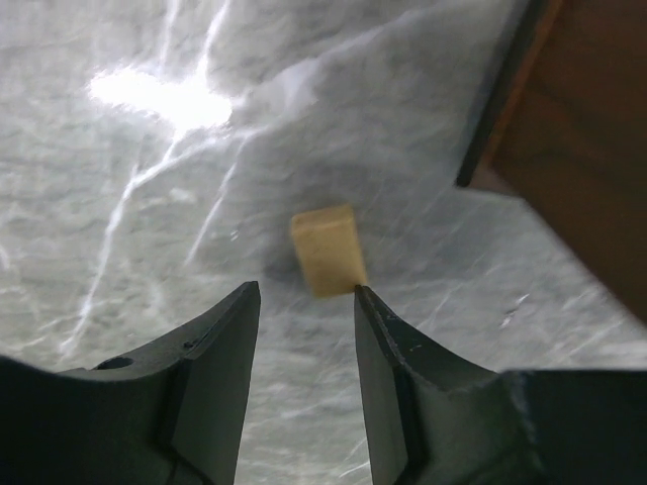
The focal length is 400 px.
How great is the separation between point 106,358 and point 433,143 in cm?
17.6

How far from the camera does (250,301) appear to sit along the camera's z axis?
0.128 metres

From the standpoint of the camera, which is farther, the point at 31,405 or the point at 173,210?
the point at 173,210

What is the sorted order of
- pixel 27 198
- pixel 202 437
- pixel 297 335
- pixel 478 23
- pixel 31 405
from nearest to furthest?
pixel 31 405 → pixel 202 437 → pixel 478 23 → pixel 27 198 → pixel 297 335

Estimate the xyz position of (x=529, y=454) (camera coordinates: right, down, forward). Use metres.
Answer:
(0.016, 0.016, 0.031)

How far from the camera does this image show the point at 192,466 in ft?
0.254

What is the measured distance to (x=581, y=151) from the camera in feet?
0.264

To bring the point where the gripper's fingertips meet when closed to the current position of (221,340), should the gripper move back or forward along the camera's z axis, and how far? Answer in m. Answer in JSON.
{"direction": "back", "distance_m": 0.055}

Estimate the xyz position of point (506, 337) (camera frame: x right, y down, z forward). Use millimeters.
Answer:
(87, 44, 185)

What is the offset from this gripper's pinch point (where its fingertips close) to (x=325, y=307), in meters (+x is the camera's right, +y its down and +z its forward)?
(0.007, 0.010, 0.023)

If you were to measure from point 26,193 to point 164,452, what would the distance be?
0.120m

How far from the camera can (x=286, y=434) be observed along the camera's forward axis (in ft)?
0.747

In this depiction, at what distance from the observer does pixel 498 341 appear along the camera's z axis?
186mm

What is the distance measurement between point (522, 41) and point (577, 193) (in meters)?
0.052

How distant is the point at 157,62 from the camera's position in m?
0.116

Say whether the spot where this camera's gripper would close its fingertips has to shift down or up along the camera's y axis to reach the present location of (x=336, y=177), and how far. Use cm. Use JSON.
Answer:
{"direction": "up", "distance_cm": 4.1}

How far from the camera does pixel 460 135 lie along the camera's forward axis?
13.1cm

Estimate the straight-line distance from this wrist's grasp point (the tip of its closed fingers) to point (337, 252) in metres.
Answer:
0.021

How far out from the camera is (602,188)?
0.074 m

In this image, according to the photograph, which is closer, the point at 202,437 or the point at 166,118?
the point at 202,437

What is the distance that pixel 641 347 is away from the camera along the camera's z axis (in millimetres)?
190

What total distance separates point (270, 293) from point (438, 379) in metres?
0.110

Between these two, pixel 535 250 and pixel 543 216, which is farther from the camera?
pixel 535 250

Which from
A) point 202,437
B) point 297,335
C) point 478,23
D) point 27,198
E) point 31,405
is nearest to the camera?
point 31,405

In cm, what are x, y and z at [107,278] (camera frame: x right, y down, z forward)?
(-8.8, 1.4, 16.2)

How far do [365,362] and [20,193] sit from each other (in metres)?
0.133

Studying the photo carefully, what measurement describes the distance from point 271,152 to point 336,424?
0.163m
